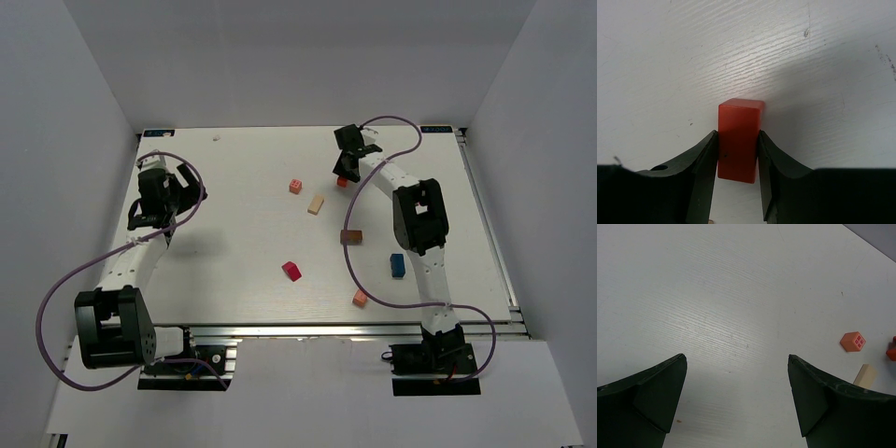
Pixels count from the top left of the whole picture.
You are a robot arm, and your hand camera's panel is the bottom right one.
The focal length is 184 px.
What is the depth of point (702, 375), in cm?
28.0
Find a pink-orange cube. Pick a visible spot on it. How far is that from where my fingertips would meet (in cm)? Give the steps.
Where the fingertips would meet: at (736, 358), depth ≈ 14.9 cm
Pink-orange cube: at (853, 341), depth ≈ 36.3 cm
Ahead = object depth - fingertip depth = 36.3 - 14.9 = 21.4 cm
Right of the fingertips ≈ 22.6 cm
Down from the fingertips ≈ -1.0 cm
Straight-line distance = √(ahead² + right² + down²) = √(21.4² + 22.6² + (-1.0)²) = 31.1 cm
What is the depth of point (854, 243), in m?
0.44
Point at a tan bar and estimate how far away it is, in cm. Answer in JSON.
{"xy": [865, 375], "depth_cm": 38.8}
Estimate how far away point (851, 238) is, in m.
0.44
